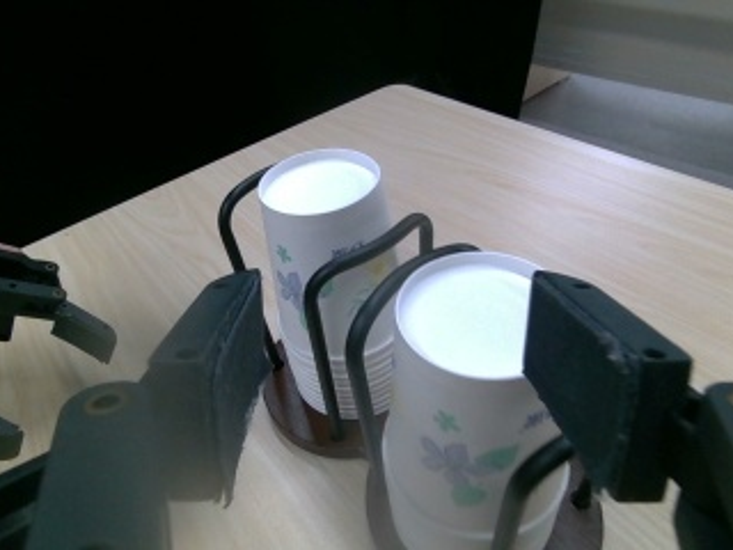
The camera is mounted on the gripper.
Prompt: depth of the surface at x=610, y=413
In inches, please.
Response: 2.9 in.

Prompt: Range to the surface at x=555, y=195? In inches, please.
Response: 16.8 in.

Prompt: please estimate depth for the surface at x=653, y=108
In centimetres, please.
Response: 173.4 cm.

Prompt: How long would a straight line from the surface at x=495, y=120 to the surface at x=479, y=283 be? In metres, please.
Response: 0.430 m.

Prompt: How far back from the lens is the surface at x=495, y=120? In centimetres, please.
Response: 54.3 cm.

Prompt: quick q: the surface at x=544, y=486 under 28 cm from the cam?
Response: Yes.

